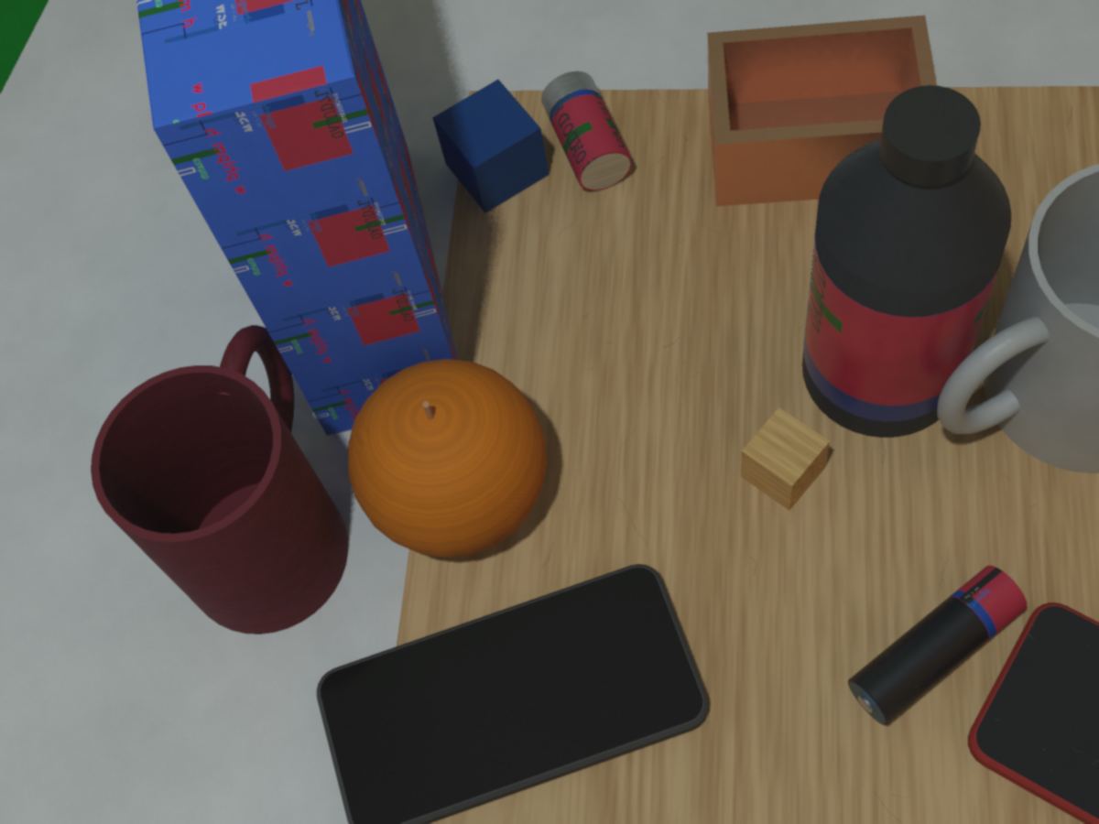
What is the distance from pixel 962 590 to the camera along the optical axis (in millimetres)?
529

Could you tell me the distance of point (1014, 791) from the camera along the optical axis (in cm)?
51.1

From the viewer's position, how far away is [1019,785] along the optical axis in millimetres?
509

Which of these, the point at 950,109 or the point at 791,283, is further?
the point at 791,283

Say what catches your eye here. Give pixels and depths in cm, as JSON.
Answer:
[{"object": "phone", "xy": [510, 699], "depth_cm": 53.8}, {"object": "mug", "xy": [1050, 336], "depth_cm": 50.0}]

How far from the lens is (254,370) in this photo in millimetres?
627

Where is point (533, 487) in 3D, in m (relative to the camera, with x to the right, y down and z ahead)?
(-0.006, 0.029, 0.541)

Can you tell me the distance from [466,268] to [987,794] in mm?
307

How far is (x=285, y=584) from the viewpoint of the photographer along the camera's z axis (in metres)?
0.539

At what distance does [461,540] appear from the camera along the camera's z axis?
533mm

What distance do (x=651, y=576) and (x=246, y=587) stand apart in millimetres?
154

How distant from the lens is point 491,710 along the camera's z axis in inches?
21.15

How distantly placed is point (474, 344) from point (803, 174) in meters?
0.160

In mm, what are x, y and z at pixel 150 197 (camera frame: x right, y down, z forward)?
(-189, -102, 676)

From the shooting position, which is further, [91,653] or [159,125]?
[91,653]

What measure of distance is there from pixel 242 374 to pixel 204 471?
0.256ft

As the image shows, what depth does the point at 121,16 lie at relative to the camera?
0.732 m

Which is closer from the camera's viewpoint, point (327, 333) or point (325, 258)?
point (325, 258)
